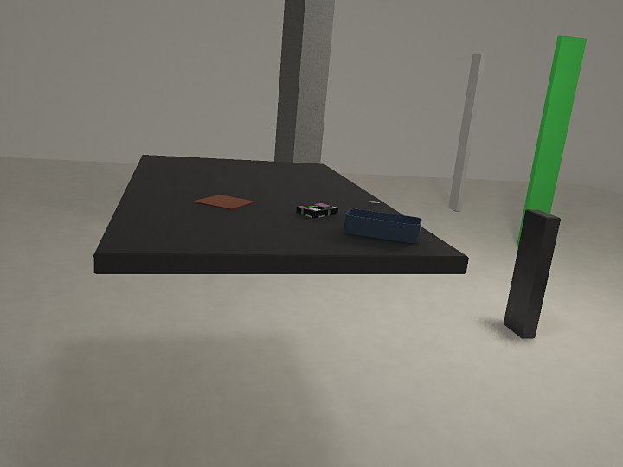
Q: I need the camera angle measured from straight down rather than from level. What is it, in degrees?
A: 74
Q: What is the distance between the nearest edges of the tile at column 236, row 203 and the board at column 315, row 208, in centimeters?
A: 10.0
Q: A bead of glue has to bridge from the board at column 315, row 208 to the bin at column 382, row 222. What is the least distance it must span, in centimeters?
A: 7.0
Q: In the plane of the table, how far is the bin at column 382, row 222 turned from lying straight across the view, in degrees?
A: 14
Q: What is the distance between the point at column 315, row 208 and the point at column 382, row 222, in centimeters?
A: 16.9
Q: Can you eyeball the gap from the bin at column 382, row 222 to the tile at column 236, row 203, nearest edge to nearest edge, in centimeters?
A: 21.7
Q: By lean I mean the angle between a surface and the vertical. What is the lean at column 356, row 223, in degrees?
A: 0
